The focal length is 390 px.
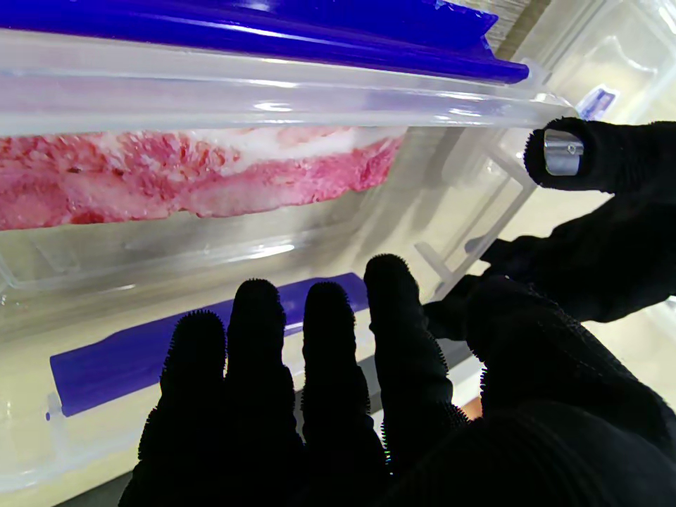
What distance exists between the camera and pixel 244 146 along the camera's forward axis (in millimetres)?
127

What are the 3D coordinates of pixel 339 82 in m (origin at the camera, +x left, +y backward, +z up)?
(-0.001, -0.092, 0.041)

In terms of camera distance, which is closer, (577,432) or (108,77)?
(577,432)

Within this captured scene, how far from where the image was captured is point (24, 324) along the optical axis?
167 millimetres

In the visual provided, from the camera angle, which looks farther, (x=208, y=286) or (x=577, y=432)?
(x=208, y=286)

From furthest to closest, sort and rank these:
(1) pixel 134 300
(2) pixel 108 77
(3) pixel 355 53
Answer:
(1) pixel 134 300 → (3) pixel 355 53 → (2) pixel 108 77

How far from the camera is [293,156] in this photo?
14.3cm

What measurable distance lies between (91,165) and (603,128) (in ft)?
0.481

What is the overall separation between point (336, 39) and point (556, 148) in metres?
0.072

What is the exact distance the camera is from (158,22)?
71 millimetres

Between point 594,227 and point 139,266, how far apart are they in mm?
208

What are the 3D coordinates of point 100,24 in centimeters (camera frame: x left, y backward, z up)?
(4.0, -6.8, 3.9)

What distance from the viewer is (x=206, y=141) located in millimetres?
118

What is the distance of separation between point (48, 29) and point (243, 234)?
131 millimetres

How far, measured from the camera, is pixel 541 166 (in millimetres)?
115

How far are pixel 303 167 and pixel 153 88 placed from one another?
7.8cm

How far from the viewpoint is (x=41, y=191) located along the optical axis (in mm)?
107

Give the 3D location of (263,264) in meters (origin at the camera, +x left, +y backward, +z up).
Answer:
(0.042, -0.220, -0.006)

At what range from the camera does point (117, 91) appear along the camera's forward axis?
70 mm

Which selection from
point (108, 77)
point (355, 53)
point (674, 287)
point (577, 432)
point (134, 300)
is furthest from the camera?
point (134, 300)

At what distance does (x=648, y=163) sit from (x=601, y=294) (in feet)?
0.219

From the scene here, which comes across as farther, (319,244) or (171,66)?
(319,244)

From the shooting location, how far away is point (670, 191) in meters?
0.115
